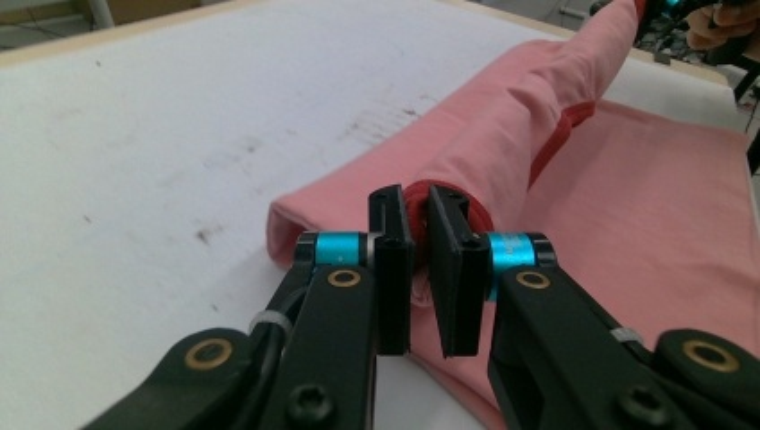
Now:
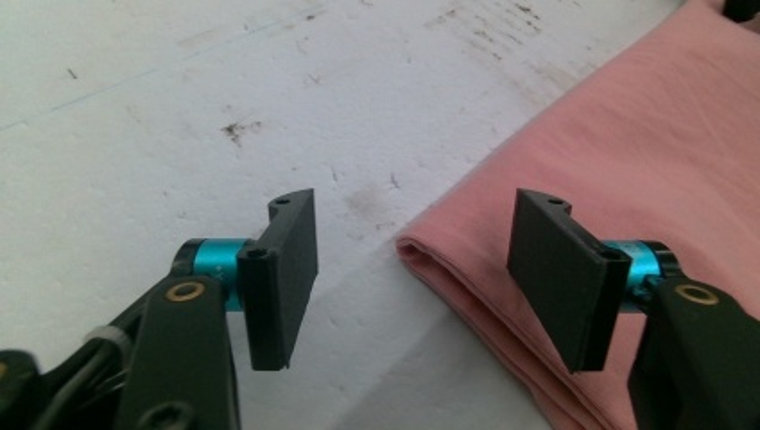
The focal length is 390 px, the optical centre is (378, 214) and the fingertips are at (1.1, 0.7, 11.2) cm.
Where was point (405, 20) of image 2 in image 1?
[321, 138]
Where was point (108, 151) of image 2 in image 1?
[116, 264]
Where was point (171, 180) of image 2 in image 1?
[161, 274]
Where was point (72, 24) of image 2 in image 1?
[84, 186]
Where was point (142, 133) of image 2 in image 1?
[138, 248]
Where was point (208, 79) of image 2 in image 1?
[182, 205]
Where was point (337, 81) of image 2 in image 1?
[274, 189]
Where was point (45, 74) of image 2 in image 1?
[69, 223]
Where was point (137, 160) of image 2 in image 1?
[136, 266]
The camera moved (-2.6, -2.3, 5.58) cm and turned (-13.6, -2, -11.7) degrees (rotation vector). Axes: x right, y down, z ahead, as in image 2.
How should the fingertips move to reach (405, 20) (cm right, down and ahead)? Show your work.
Match in image 1: (321, 138)
Lens distortion: small
Without the rotation = (321, 138) rotated by (13.6, 2, 11.7) degrees = (359, 27)
Parallax in x = 359 - 405 = -46 px
Pixels from centre = 359 - 378 = -19 px
Depth = (focal length * move right - pixels from centre * move ahead) / parallax = (390 * (-2.6) - (-19) * 5.58) / (-46) = (-1014 - (-106.02)) / (-46) = -907.98 / (-46) = 19.7 cm
Right of the camera = (x - centre x) * depth / focal length = (405 - 378) * 19.7 / 390 = 1.4 cm
Down from the camera = (y - centre y) * depth / focal length = (20 - 214) * 19.7 / 390 = -9.8 cm
From the fingertips = (right, down, depth) - fingertips = (1.4, -9.8, 19.7) - (1.1, 0.7, 11.2) = (0.3, -10.5, 8.5) cm
Would the fingertips close on that exact spot? no
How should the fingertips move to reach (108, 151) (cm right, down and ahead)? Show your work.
Match in image 1: (116, 264)
Lens distortion: small
Without the rotation = (116, 264) rotated by (13.6, 2, 11.7) degrees = (137, 119)
Parallax in y = 119 - 151 = -32 px
Pixels from centre = 119 - 214 = -95 px
Depth = (focal length * move down - pixels from centre * move ahead) / parallax = (390 * (-2.3) - (-95) * 5.58) / (-32) = (-897 - (-530.1)) / (-32) = -366.9 / (-32) = 11.5 cm
Right of the camera = (x - centre x) * depth / focal length = (108 - 378) * 11.5 / 390 = -8.0 cm
Down from the camera = (y - centre y) * depth / focal length = (151 - 214) * 11.5 / 390 = -1.9 cm
From the fingertips = (right, down, depth) - fingertips = (-8.0, -1.9, 11.5) - (1.1, 0.7, 11.2) = (-9.1, -2.6, 0.3) cm
Would the fingertips close on that exact spot? no
